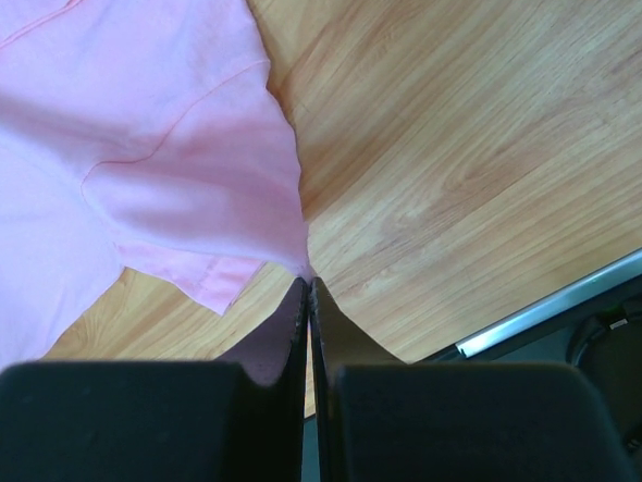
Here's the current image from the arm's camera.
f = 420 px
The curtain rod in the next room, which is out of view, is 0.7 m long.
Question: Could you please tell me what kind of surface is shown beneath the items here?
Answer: It is a light brown surface with a wood-grain pattern.

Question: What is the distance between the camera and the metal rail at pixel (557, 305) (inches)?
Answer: Approximately 8.3 inches.

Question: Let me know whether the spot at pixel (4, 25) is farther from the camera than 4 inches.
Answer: Yes.

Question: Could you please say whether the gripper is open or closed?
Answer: The gripper looks closed, with its fingertips together.

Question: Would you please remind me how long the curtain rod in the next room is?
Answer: The curtain rod is 0.7 m long.

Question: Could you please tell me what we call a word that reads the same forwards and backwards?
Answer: A palindrome

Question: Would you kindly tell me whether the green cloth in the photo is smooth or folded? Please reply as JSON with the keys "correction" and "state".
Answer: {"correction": "The cloth is pink, not green.", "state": "folded"}

